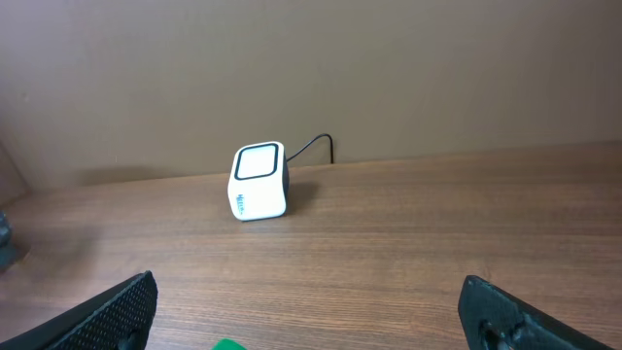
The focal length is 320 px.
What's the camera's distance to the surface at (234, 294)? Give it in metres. Roughly 0.366 m from the viewpoint.
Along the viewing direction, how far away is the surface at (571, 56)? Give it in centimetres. I'd estimate 47.5 cm.
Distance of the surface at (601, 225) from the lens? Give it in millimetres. Depth: 354 mm.
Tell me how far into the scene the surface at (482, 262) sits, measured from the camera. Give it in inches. 13.3 in, roughly.
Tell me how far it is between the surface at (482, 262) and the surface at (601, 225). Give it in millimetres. The distance is about 149 mm.
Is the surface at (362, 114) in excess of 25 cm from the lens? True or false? True
